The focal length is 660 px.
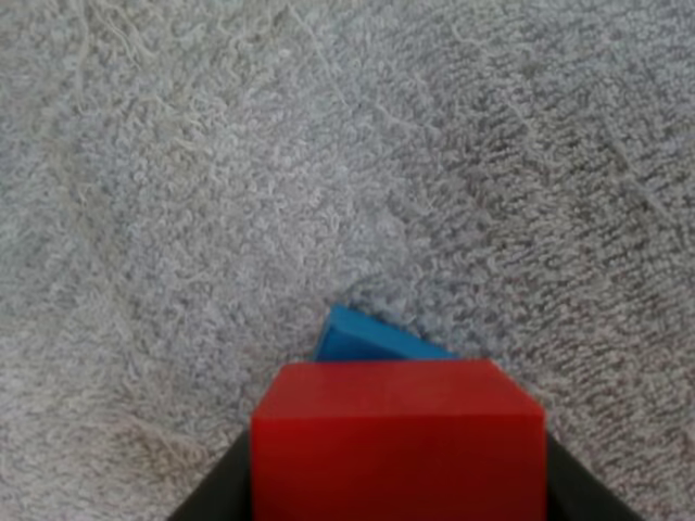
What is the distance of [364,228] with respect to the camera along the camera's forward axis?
16.4 centimetres

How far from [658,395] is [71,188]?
15.5 cm

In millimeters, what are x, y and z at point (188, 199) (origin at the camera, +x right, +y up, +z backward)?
(-41, 18, -164)

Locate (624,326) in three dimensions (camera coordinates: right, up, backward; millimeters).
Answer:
(67, -14, -166)

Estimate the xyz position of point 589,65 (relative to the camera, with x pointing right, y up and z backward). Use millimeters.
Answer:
(56, 50, -161)

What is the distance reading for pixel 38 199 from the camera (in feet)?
0.540

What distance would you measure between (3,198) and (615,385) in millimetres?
158

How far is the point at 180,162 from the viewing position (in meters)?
0.164

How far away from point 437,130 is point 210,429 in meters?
0.093

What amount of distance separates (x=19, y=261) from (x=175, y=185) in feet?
0.138

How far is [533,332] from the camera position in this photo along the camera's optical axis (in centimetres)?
16.6

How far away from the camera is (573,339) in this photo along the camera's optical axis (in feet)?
0.546

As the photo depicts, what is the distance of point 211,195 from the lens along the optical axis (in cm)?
16.4

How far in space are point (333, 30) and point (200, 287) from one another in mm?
71

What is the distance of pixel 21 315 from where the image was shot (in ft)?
0.548

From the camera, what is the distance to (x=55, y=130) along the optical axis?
16.3 centimetres

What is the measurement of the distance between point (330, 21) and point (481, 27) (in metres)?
0.036

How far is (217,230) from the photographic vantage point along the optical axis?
0.165 metres
